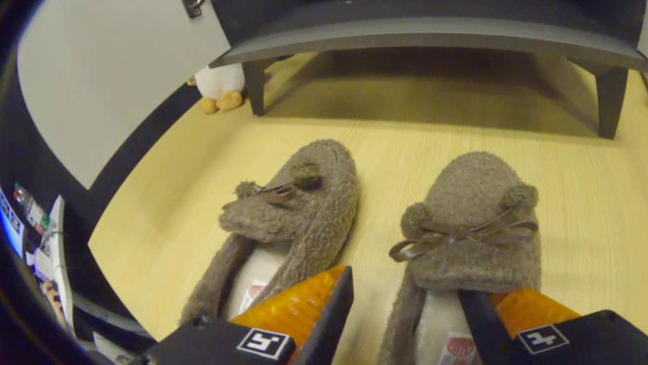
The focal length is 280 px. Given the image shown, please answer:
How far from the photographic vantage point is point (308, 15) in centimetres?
31.3

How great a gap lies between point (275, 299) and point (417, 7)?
0.325 meters

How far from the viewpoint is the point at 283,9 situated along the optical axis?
0.361 meters

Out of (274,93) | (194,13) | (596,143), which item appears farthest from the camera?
(274,93)

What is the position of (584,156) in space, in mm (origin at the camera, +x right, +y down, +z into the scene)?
(262, -25, 179)

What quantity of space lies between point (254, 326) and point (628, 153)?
381 mm

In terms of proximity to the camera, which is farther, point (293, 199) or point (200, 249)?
point (200, 249)

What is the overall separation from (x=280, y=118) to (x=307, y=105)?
4.3cm

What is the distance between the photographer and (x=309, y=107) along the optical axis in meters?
0.365

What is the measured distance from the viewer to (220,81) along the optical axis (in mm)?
418

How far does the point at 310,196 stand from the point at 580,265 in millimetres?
221

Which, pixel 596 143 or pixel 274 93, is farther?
pixel 274 93

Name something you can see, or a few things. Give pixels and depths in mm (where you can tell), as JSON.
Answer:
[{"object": "shoe cabinet", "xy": [429, 12], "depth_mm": 207}, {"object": "tabletop", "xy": [640, 224]}, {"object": "plush penguin", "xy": [221, 87], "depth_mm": 427}]

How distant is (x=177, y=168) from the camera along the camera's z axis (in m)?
0.383

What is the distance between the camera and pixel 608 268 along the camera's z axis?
11.5cm

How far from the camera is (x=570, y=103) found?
0.221 m

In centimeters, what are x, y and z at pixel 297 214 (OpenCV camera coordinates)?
(-1.8, 2.3, 17.2)

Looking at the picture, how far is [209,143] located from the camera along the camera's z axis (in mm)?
392
